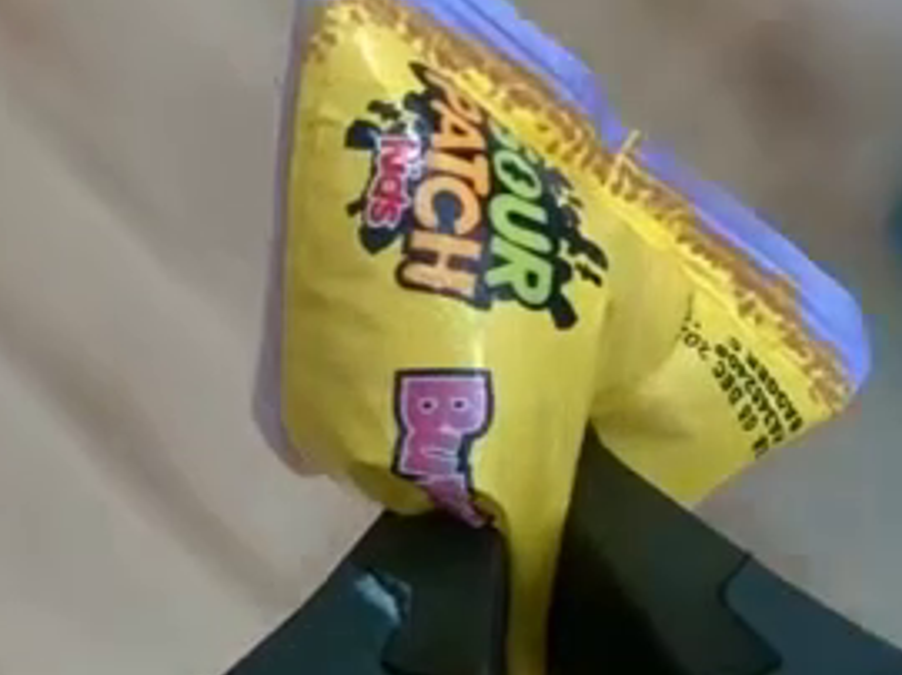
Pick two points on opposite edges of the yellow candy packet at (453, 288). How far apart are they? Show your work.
True size ≈ 4.4 cm
Opposite edges: (288, 455), (618, 124)
Apparent size = sqrt((618 - 288)^2 + (455 - 124)^2) = 467 px
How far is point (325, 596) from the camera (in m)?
0.07
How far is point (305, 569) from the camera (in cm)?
24.1
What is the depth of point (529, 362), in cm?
8.7
